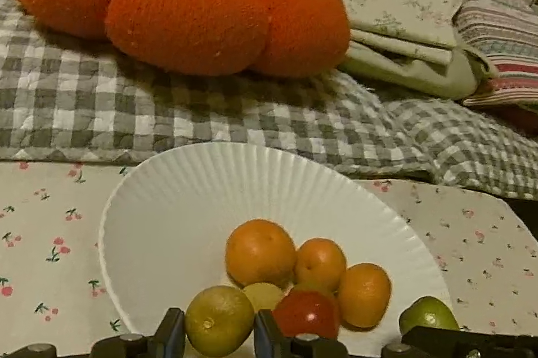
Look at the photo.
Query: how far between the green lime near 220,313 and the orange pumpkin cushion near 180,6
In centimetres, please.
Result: 23.0
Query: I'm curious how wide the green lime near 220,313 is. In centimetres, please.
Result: 2.7
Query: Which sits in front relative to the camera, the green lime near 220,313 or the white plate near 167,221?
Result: green lime
